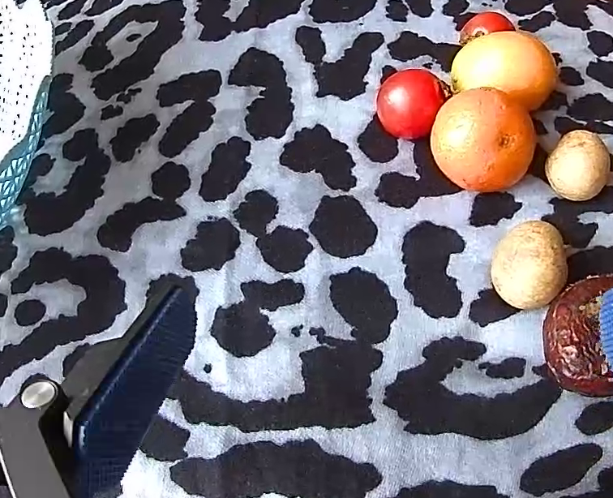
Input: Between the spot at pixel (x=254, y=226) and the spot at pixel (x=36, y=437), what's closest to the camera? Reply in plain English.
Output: That's the spot at pixel (x=36, y=437).
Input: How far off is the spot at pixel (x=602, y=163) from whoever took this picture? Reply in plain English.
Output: About 15.9 centimetres from the camera.
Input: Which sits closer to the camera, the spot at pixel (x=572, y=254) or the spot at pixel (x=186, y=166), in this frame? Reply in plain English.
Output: It looks like the spot at pixel (x=572, y=254) is nearer.
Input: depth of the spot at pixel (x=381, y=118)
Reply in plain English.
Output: The camera is 19.7 centimetres from the spot at pixel (x=381, y=118).
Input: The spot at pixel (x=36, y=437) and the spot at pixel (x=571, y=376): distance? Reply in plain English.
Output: Around 13.3 centimetres.
